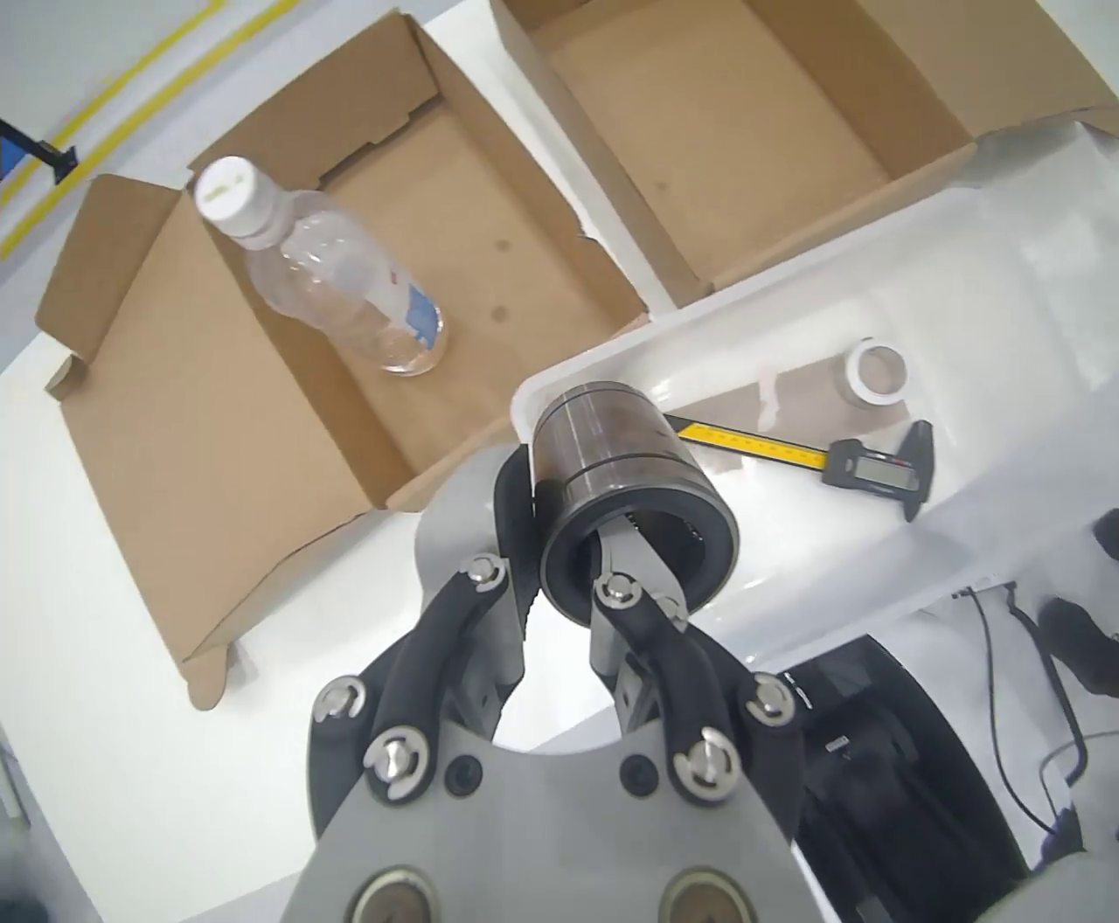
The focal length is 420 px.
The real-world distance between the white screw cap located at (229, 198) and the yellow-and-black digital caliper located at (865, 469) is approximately 39 cm.
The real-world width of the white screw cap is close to 3 cm.
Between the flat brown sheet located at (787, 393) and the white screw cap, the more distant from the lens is the flat brown sheet.
